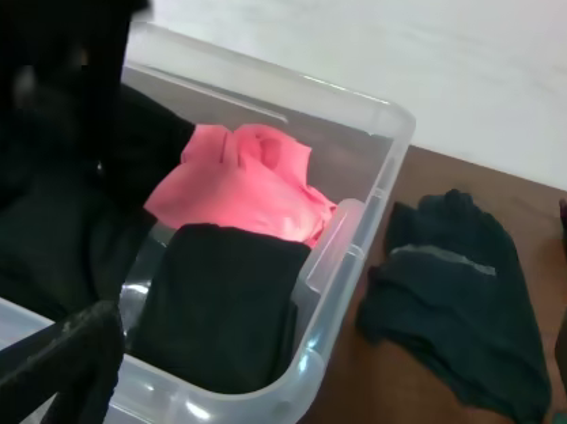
Input: Teleop check — nudging the hand 290 millimeters forward, would it still be short of the dark cloth at (446, 302)? Answer yes or no.
Output: No.
Input: does the gripper need to shift left to line up with the container at (223, 89)
Answer yes or no.
Output: Yes.
Input: How far is the dark cloth at (446, 302) laterally from where the fingertips are?
Output: 75 millimeters right.
Input: Operator question: is the dark garment at (214, 330) to the gripper's left in this view? Answer yes or no.
Output: Yes.
Input: Give the along-axis distance from the fingertip plane to the container at (223, 89).
Output: 315 millimeters.
Input: How far does the arm still need to advance before the fingertips are even with the dark garment at (214, 330)?
Output: 75 millimeters.
